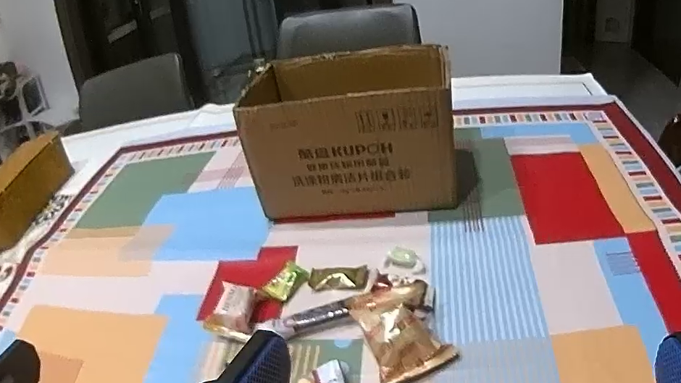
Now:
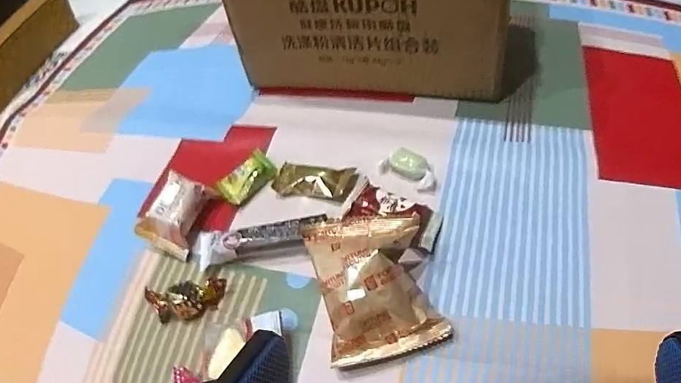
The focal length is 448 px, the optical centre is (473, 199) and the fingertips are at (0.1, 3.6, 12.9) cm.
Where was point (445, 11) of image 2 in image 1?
[412, 149]
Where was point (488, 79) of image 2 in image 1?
[447, 192]
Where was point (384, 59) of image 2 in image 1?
[371, 187]
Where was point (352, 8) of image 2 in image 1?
[346, 152]
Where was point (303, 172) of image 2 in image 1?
[329, 273]
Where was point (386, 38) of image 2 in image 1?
[372, 172]
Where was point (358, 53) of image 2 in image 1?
[351, 185]
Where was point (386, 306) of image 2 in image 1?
[413, 338]
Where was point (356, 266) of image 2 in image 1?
[389, 315]
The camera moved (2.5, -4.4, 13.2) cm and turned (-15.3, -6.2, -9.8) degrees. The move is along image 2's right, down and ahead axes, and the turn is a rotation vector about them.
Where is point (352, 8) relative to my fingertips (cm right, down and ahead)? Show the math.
Same point in image 1: (346, 152)
Lens distortion: too large to triangulate
Estimated depth ~ 29.8 cm
Right of the camera ~ -8.8 cm
Down from the camera ~ -14.0 cm
From the fingertips = (right, down, depth) - fingertips = (-8.8, -14.0, 29.8) - (0.1, 3.6, 12.9) = (-8.9, -17.6, 16.9) cm
Between the fingers? no
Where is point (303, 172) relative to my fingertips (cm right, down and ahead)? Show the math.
Same point in image 1: (329, 273)
Lens distortion: small
Without the rotation = (329, 273) rotated by (15.3, 6.2, 9.8) degrees = (381, 132)
Disparity in x = 381 - 303 = 78 px
Pixels from centre = 381 - 473 = -92 px
Depth = (focal length * move right - pixels from centre * move ahead) / disparity = (448 * 2.5 - (-92) * 13.2) / 78 = (1120 - (-1214.4)) / 78 = 2334.4 / 78 = 29.9 cm
Right of the camera ~ -12.0 cm
Down from the camera ~ -1.9 cm
From the fingertips = (right, down, depth) - fingertips = (-12.0, -1.9, 29.9) - (0.1, 3.6, 12.9) = (-12.1, -5.5, 17.0) cm
Between the fingers? no
